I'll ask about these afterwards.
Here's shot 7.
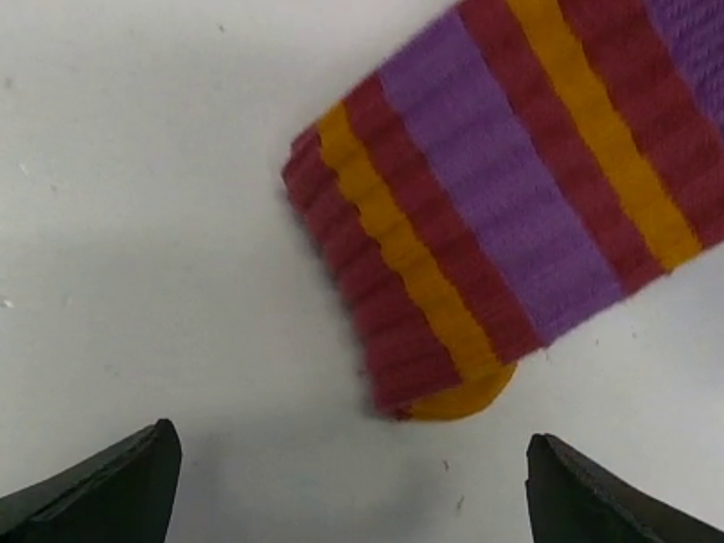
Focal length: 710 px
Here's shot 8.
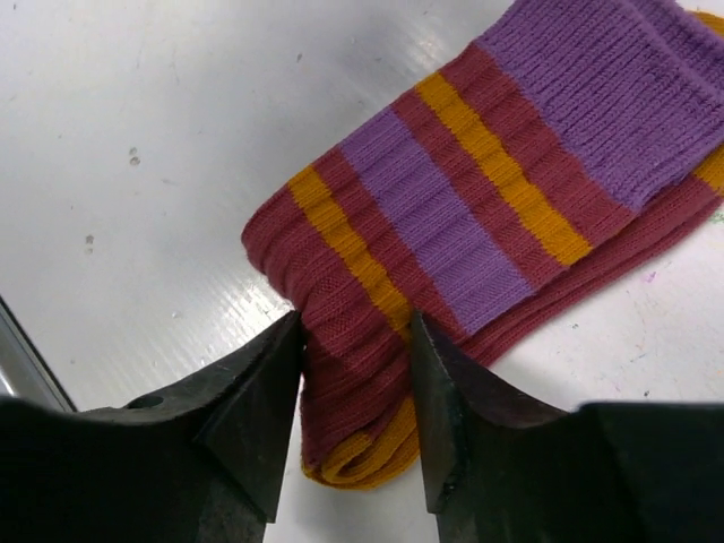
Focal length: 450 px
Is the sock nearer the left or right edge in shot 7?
Right.
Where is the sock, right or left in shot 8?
Right.
